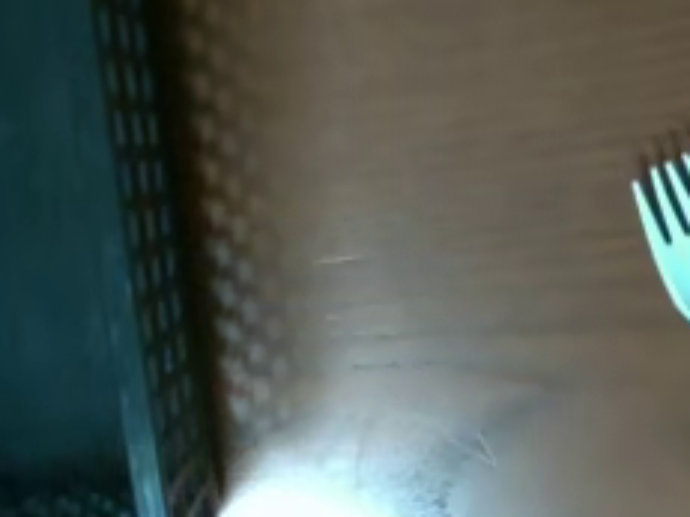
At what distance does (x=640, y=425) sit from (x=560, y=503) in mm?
35

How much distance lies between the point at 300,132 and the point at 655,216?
0.350 feet

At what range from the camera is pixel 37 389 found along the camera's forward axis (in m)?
0.313

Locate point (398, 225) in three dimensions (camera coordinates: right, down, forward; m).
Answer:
(0.017, -0.009, 0.292)

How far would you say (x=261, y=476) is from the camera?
308 millimetres

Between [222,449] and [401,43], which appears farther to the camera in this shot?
[222,449]

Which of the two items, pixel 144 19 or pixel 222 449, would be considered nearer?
pixel 144 19

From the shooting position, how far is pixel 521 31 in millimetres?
280

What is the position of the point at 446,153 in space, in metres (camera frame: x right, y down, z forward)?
(0.031, -0.030, 0.287)

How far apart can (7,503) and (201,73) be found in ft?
0.500

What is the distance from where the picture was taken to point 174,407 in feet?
0.871

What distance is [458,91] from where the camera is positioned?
28.5 centimetres

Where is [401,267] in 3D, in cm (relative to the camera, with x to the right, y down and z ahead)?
(1.8, 0.3, 29.3)

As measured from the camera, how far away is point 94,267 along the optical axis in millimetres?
305

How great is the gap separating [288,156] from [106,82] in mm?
71

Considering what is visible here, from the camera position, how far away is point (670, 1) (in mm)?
272

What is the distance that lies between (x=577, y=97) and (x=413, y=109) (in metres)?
0.047

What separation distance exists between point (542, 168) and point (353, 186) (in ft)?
0.183

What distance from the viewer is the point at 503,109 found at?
0.283 metres

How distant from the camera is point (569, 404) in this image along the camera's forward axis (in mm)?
290
